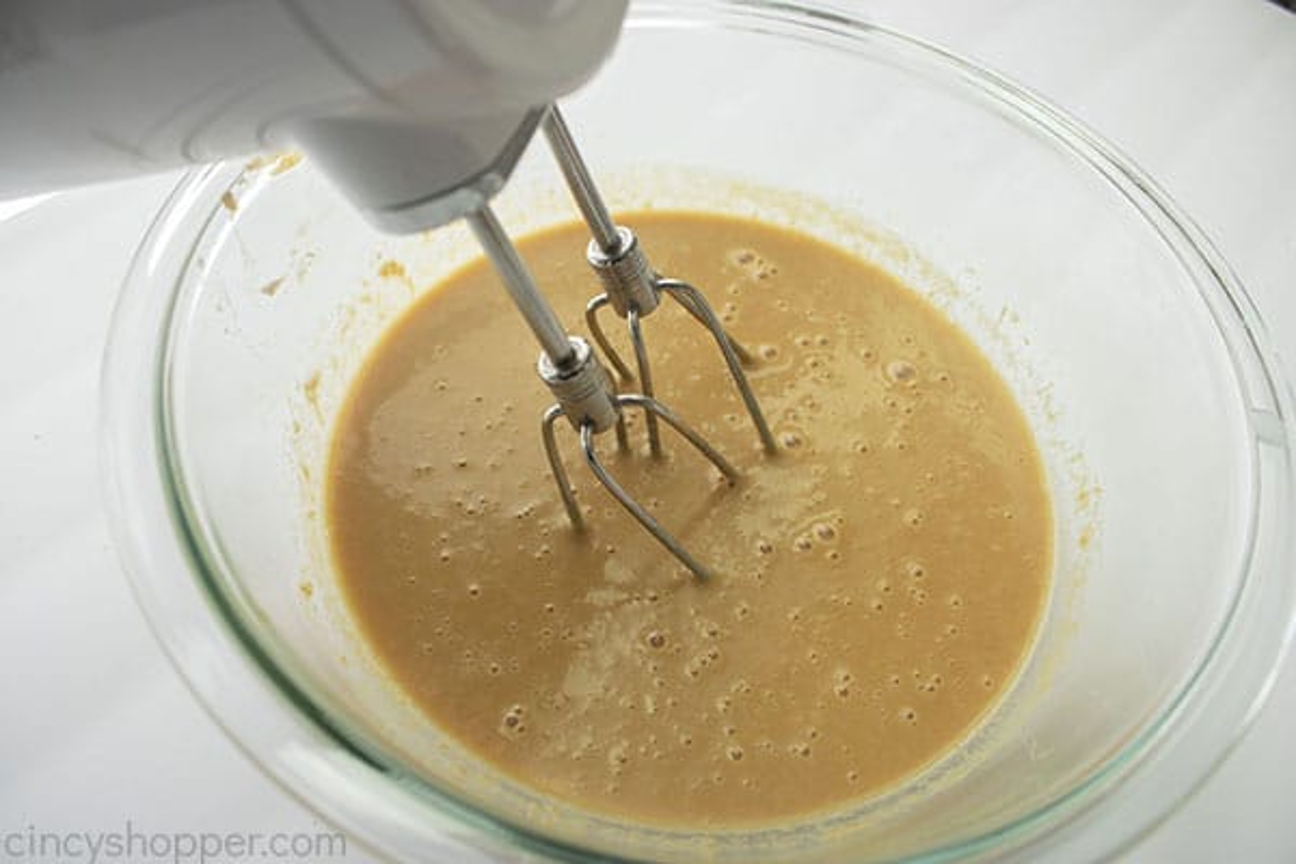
How far into the scene is the surface at (85, 342), counting from the camera in millimeters? Roughly is fine. -> The depth is 462 mm.
Is the distance from the camera to the beater shaft at (584, 396) smaller than the distance from the camera to the surface at (817, 469)? -> yes
How far into the scene is the tan batter at (795, 545), counting from the camera in millimeters? Roughly is fine. -> It's about 430 mm away.
Is the surface at (1018, 577) less than 200 mm from the camera? -> no
How far does the surface at (102, 599) lie from the point of view of this shot in millimeters? Roughly is fine. -> The surface at (102, 599) sits about 420 mm away.
Measure the straight-line distance from the surface at (817, 469) to the beater shaft at (584, 396). Answer in millimeters. Roughly is fine. -> Somewhere around 86 mm.
